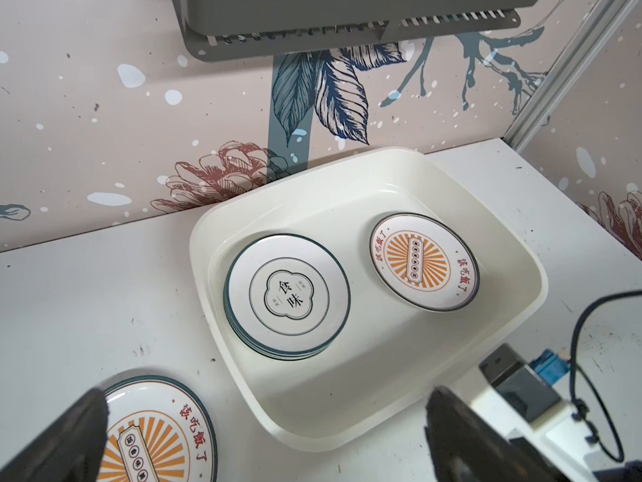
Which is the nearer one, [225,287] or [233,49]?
[233,49]

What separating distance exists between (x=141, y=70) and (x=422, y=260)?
511 millimetres

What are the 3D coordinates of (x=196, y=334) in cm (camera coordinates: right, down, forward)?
(-17.8, 12.3, 45.9)

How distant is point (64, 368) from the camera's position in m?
0.40

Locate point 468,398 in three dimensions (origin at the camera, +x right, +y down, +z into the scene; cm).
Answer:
(9.3, 9.5, 24.6)

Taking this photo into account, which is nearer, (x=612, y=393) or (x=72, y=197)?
(x=72, y=197)

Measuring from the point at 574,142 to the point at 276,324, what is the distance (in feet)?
2.52

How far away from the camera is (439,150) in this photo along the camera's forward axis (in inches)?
32.97

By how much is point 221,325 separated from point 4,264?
35.4 centimetres

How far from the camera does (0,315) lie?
15.98 inches

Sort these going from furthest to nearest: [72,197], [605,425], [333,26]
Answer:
[605,425]
[72,197]
[333,26]

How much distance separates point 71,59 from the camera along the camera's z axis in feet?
1.10

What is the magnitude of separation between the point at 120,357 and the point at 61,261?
0.19m

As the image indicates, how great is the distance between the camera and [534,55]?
0.73 meters

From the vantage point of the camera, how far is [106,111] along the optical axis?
15.67 inches

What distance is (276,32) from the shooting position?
0.29 m

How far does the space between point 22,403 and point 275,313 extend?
0.33 m

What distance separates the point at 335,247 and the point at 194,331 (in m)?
0.26

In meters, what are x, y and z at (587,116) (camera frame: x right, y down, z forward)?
(0.543, -0.247, 0.779)

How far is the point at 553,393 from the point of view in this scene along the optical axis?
236mm

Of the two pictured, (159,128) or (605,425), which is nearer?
(159,128)

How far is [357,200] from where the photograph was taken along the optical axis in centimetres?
65.6

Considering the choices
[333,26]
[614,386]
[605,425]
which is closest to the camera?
[333,26]
